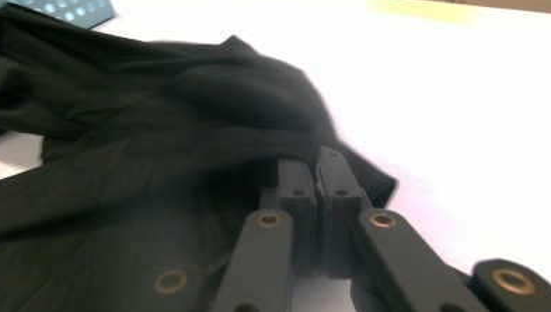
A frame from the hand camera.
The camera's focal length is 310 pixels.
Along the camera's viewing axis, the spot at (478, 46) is 26.8 centimeters out.
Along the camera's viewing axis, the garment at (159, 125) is 19.5 centimeters out.
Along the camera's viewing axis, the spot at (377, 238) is 6.3 centimeters out.
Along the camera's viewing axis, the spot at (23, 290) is 12.9 centimeters out.
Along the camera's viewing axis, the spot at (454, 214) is 16.4 centimeters out.
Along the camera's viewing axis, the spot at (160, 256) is 13.4 centimeters out.
